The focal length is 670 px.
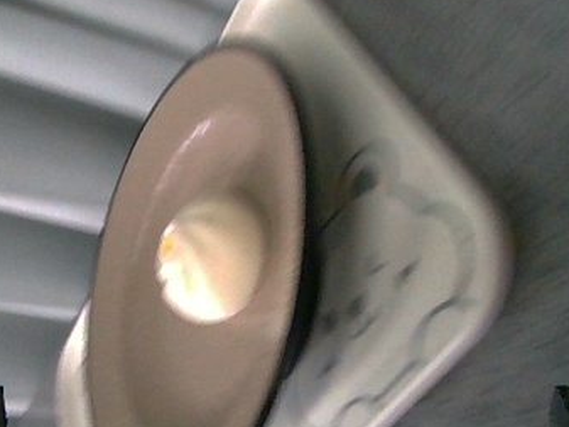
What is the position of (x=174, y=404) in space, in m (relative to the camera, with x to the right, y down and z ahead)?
(-0.055, 0.096, 0.330)

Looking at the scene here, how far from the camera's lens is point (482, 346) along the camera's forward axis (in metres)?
0.244

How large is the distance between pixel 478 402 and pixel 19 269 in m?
0.423

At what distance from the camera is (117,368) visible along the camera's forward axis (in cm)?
37.5

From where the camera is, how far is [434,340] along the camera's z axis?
0.830 ft

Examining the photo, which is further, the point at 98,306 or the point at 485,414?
the point at 98,306

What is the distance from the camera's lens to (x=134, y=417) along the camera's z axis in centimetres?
34.7

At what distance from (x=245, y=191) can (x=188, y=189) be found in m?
0.077

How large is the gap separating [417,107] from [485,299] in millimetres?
91

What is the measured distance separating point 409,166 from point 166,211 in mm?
169

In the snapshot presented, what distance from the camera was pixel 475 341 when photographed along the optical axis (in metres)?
0.246

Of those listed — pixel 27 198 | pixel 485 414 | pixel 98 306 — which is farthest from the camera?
pixel 27 198

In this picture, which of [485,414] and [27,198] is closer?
[485,414]

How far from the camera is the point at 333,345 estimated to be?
0.286 m

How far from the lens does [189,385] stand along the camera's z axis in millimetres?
326

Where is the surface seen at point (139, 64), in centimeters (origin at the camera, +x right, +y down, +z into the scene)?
(-10.3, -10.5, 47.3)

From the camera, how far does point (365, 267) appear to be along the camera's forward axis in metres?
0.287

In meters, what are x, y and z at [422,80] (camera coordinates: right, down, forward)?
(0.059, -0.058, 0.305)

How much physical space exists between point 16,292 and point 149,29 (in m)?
0.254

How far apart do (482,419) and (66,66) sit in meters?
0.354

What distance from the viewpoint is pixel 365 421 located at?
0.260 metres

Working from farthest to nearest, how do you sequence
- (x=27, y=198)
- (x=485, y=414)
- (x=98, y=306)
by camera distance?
(x=27, y=198), (x=98, y=306), (x=485, y=414)
